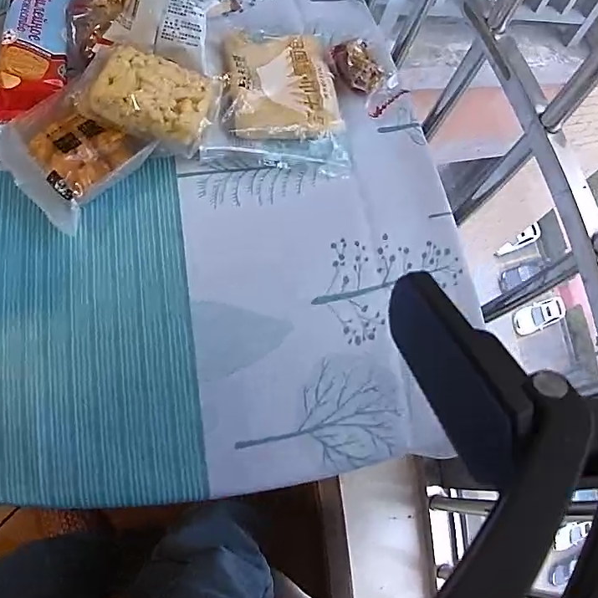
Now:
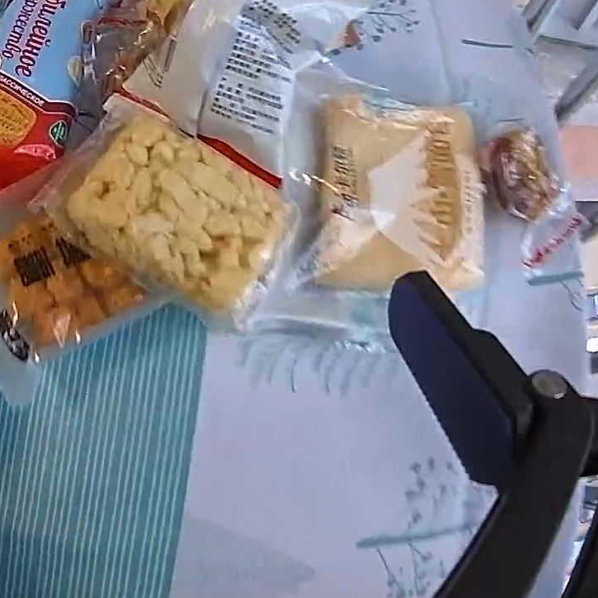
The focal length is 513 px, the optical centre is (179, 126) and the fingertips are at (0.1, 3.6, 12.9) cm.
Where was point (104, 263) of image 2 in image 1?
[112, 130]
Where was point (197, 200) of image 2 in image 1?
[163, 82]
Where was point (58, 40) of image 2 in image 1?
[51, 19]
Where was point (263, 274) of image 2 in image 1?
[206, 115]
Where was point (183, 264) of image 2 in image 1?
[162, 114]
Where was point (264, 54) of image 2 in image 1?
[188, 2]
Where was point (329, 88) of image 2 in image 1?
[224, 32]
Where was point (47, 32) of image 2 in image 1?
[43, 15]
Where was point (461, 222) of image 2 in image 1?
[320, 91]
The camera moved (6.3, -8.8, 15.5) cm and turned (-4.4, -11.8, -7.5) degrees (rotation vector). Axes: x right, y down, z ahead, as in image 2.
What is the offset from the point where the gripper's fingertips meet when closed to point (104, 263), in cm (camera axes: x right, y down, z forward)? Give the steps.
In image 1: (112, 130)
Lens distortion: small
With the camera's turn undone = (112, 130) rotated by (4.4, 11.8, 7.5) degrees = (220, 89)
Disparity in y = 89 − 263 = -174 px
Pixels from centre = 89 − 126 = -37 px
Depth = (focal length × move down − pixels from centre × move ahead) ÷ disparity = (513 × (-8.8) − (-37) × 15.5) ÷ (-174) = (-4514.4 − (-573.5)) ÷ (-174) = -3940.9 ÷ (-174) = 22.6 cm
Right of the camera ≈ -3.4 cm
Down from the camera ≈ 6.3 cm
Offset = (right, down, depth) − fingertips = (-3.4, 6.3, 22.6) − (0.1, 3.6, 12.9) = (-3.5, 2.7, 9.7) cm
Would closing now pinch that exact spot? no
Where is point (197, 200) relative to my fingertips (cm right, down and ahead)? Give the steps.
In image 1: (163, 82)
Lens distortion: small
With the camera's turn undone = (163, 82) rotated by (4.4, 11.8, 7.5) degrees = (278, 46)
Disparity in y = 46 − 200 = -154 px
Pixels from centre = 46 − 126 = -80 px
Depth = (focal length × move down − pixels from centre × move ahead) ÷ disparity = (513 × (-8.8) − (-80) × 15.5) ÷ (-154) = (-4514.4 − (-1240)) ÷ (-154) = -3274.4 ÷ (-154) = 21.3 cm
Right of the camera = (x − centre x) × depth ÷ focal length = (197 − 179) × 21.3 ÷ 513 = 0.7 cm
Down from the camera = (y − centre y) × depth ÷ focal length = (200 − 126) × 21.3 ÷ 513 = 3.1 cm
Offset = (right, down, depth) − fingertips = (0.7, 3.1, 21.3) − (0.1, 3.6, 12.9) = (0.6, -0.5, 8.4) cm
Would closing now pinch that exact spot? no
